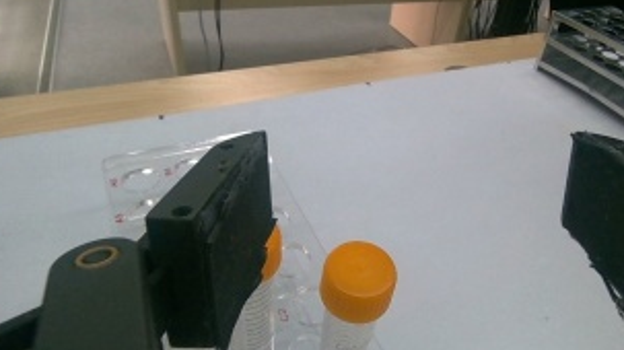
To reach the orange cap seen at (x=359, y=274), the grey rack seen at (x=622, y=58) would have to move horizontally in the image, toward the left.
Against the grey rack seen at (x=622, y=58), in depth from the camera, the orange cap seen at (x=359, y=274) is closer.
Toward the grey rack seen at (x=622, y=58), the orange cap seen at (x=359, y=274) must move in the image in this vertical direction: up.
